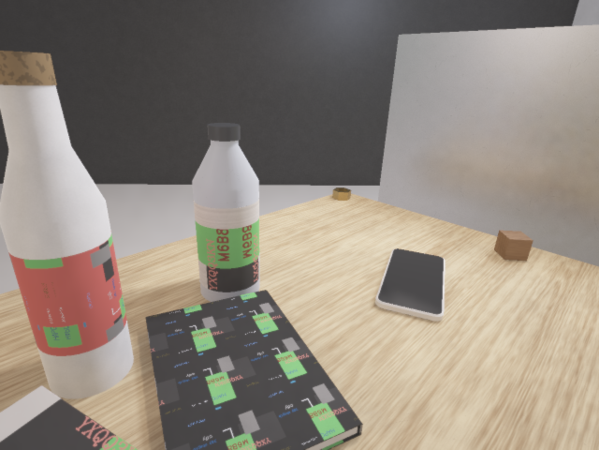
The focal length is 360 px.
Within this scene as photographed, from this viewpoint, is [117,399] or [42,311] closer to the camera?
[42,311]

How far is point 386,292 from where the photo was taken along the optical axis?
39.8cm

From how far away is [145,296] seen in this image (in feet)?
1.27

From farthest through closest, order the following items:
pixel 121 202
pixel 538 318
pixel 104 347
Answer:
pixel 121 202 > pixel 538 318 > pixel 104 347

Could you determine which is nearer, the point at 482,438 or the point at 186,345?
the point at 482,438

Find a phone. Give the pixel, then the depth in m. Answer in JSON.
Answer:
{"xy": [413, 285], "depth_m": 0.412}

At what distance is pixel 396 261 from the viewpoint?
46.6cm

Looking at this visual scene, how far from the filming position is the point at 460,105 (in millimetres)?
719

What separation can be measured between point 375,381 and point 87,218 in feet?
0.80

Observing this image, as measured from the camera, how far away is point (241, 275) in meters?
0.37

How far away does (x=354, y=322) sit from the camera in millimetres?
360

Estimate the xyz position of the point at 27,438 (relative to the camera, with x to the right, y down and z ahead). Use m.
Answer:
(-0.130, 0.102, 0.173)

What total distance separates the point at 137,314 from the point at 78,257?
146 millimetres

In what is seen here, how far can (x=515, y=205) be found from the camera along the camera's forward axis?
694mm

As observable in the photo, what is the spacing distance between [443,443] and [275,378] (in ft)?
0.40

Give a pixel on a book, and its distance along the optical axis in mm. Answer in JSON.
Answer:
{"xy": [242, 381], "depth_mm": 271}

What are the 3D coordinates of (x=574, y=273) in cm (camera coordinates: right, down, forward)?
(35.8, 6.3, 47.0)

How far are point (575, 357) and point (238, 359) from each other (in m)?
0.30

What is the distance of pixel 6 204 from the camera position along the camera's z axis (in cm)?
21.4

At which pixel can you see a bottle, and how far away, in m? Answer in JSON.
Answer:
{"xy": [59, 237], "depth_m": 0.220}
